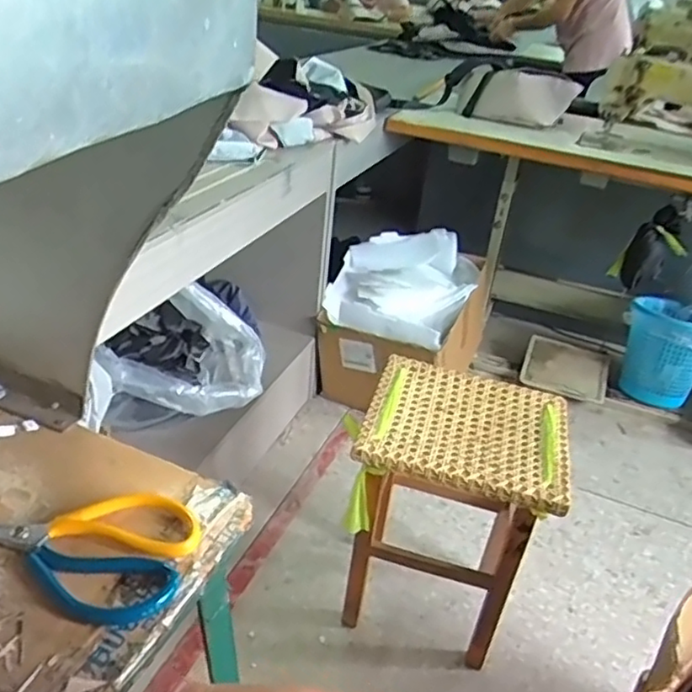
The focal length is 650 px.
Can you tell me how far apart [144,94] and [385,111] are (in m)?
1.662

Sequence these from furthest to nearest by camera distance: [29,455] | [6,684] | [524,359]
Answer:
[524,359], [29,455], [6,684]

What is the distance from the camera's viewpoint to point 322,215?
65.20 inches

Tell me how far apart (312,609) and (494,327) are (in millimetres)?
1478

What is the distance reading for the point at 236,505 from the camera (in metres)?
0.513

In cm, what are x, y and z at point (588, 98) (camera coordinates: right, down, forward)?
(86.6, -88.4, 230.3)

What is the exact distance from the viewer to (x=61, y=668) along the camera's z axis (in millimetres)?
389

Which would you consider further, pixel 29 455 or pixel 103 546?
pixel 29 455

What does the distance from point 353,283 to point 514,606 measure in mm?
944

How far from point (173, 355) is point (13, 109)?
3.677ft

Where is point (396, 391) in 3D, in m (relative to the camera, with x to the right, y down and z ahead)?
(0.091, 0.082, 1.174)

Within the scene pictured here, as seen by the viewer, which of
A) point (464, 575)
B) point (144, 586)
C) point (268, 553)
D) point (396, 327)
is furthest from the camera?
point (396, 327)

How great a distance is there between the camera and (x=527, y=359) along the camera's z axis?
214.7cm

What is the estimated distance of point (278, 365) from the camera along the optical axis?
1899 mm

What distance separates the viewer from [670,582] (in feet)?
4.940

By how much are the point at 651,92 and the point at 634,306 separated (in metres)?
0.712

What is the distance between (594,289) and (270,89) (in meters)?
1.304

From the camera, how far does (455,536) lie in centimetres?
155.7

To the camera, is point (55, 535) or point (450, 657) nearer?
point (55, 535)

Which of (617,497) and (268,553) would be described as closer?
(268,553)

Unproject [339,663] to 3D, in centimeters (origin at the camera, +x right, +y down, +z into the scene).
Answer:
(-1.2, 61.5, 124.9)

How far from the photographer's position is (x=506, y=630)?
1.378 meters

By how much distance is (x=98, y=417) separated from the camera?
36.16 inches
